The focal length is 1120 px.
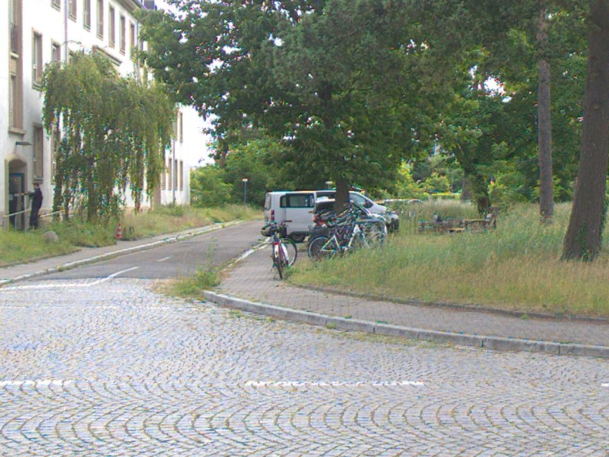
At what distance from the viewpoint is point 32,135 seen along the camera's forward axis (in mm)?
43690

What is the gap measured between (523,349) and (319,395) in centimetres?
416

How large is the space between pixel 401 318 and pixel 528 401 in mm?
6038

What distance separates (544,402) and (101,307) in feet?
31.6

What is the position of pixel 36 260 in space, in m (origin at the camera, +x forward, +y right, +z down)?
(29.27, -6.85, 0.79)

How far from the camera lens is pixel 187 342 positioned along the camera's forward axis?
12378 mm

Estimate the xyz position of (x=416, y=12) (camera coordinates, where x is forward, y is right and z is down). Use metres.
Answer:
(16.33, 1.65, -3.03)

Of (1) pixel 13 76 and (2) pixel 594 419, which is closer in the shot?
(2) pixel 594 419

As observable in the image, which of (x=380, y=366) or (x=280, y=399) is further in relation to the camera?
(x=380, y=366)

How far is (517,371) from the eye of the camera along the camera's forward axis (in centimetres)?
985

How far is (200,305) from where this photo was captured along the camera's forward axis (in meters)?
17.0

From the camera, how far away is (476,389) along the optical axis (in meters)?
8.78

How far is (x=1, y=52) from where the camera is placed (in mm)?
39759

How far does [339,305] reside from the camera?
52.2ft

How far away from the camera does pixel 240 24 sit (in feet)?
99.0

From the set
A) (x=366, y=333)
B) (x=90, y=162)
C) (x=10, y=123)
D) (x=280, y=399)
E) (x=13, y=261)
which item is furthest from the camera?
(x=90, y=162)

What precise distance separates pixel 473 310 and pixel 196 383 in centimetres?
627

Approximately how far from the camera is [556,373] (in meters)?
9.91

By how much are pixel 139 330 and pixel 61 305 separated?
3.86 m

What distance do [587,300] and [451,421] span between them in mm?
7051

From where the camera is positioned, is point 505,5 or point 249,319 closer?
point 249,319

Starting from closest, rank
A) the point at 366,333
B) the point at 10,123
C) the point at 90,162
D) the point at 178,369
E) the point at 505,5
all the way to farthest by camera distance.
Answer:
the point at 178,369, the point at 366,333, the point at 505,5, the point at 10,123, the point at 90,162

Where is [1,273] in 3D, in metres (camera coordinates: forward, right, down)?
(25.17, -6.65, 0.94)
